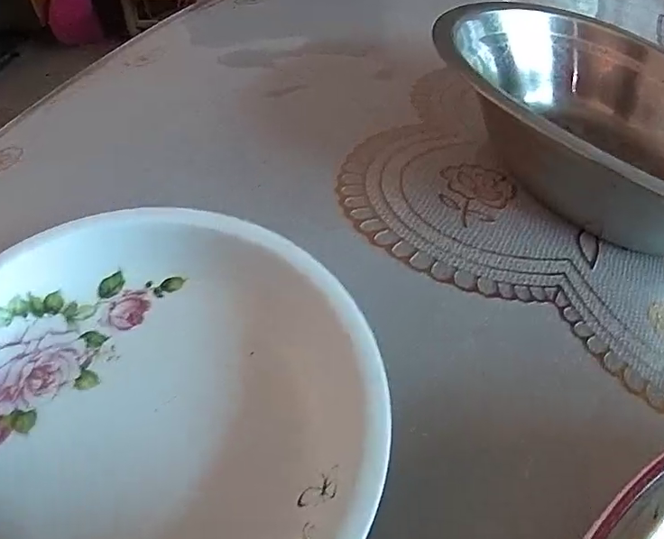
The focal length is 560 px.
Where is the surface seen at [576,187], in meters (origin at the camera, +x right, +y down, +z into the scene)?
(0.098, -0.038, 0.207)

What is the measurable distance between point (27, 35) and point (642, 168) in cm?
305.1

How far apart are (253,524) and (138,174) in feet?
0.580

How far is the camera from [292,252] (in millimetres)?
162

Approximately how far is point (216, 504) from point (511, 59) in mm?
247

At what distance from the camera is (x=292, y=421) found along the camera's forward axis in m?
0.140

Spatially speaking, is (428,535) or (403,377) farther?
(403,377)

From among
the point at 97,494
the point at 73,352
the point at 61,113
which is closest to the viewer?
the point at 97,494

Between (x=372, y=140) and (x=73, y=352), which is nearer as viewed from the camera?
(x=73, y=352)

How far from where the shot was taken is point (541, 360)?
17.7 cm

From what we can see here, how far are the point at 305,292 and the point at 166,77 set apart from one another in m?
0.225

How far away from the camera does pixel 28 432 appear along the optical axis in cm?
13.8

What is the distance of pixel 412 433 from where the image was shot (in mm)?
156

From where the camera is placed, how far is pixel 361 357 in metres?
0.137

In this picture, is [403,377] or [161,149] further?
[161,149]

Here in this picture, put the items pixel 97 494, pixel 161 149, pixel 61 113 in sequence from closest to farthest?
pixel 97 494
pixel 161 149
pixel 61 113

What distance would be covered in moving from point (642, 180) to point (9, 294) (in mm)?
212

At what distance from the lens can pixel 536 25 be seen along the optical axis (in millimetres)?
259

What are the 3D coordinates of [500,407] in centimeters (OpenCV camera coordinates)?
(5.3, 3.9, 16.4)

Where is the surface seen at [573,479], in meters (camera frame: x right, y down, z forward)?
(0.075, 0.056, 0.148)

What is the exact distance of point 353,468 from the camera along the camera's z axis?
4.64 inches

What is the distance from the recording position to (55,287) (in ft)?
0.533

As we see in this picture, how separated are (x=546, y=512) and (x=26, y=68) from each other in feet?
9.298
